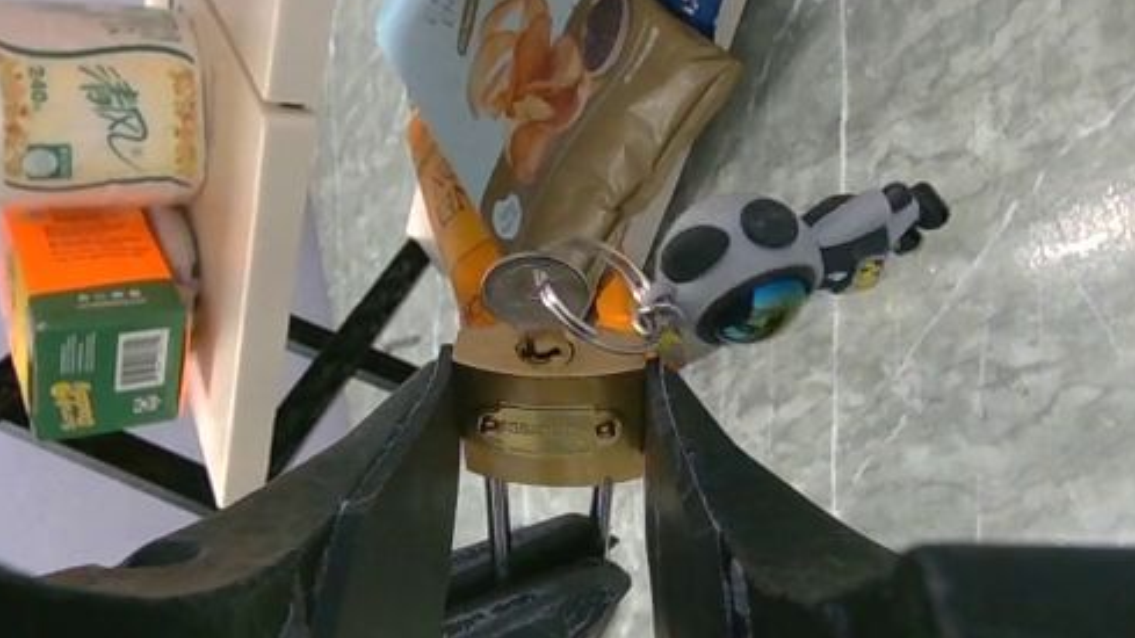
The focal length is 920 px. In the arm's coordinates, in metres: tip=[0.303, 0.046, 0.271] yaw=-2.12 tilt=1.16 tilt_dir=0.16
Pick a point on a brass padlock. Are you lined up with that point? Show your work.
Brass padlock: at (551, 407)
Spot straight below the gripper: (723, 352)
Gap right in the image ≈ 0.009 m (measured parallel to the ground, though from here the point appears left of the landing spot)
Gap up in the image ≈ -0.001 m
Image right, in the arm's axes = (cos(yaw), sin(yaw)) = (cos(-2.12), sin(-2.12)) = (-0.522, -0.853)
Image up, in the arm's axes = (-sin(yaw), cos(yaw)) = (0.853, -0.522)
Move = gap right × image right + gap up × image up = 0.009 × (-0.522, -0.853) + (-0.001) × (0.853, -0.522) = (-0.006, -0.007) m
Target = tip + move = (0.303, 0.046) + (-0.006, -0.007) = (0.297, 0.039) m
Distance to move = √((-0.006)² + (-0.007)²) = 0.009 m
Lined up (within 0.02 m)? 0.009 < 0.02, so yes
